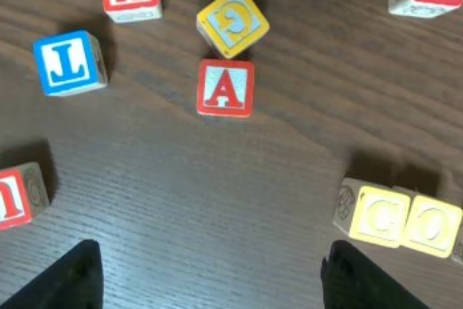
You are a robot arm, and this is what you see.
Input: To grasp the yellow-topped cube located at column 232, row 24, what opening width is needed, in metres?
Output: That'd be about 0.032 m.
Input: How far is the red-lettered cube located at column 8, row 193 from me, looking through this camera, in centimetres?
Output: 23.1 cm or so.
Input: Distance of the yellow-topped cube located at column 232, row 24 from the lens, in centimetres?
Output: That's 23.6 cm.
